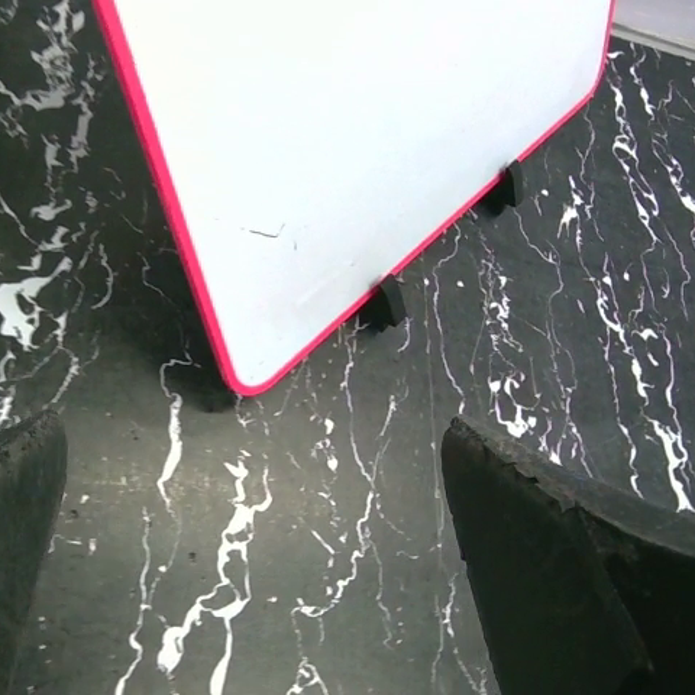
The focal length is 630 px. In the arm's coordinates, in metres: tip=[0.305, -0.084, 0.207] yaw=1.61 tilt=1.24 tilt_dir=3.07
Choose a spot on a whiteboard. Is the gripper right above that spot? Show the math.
Whiteboard: pixel (339, 115)
Going straight down, the gripper lands at: (142, 511)
Error right in the picture ≈ 0.066 m
Error up in the picture ≈ 0.174 m
Picture right, in the arm's axes = (cos(yaw), sin(yaw)) = (cos(1.61), sin(1.61)) = (-0.039, 0.999)
Picture up, in the arm's axes = (-sin(yaw), cos(yaw)) = (-0.999, -0.039)
Move = error right · picture right + error up · picture up = 0.066 · (-0.039, 0.999) + 0.174 · (-0.999, -0.039) = (-0.176, 0.059) m
Target = tip + move = (0.305, -0.084) + (-0.176, 0.059) = (0.129, -0.025) m
Length of the move = √((-0.176)² + 0.059²) = 0.186 m
Lined up (within 0.02 m)? 0.186 ≥ 0.02, so no
